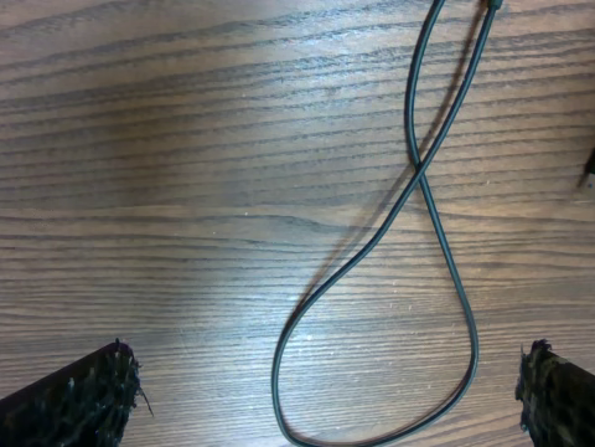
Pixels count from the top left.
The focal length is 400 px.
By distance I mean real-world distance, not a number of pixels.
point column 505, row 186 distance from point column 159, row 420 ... 25.0 cm.
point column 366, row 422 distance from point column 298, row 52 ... 23.9 cm.
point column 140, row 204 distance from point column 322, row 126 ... 9.7 cm.
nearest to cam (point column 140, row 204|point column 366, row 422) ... Point column 140, row 204.
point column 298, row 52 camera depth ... 18.4 cm.
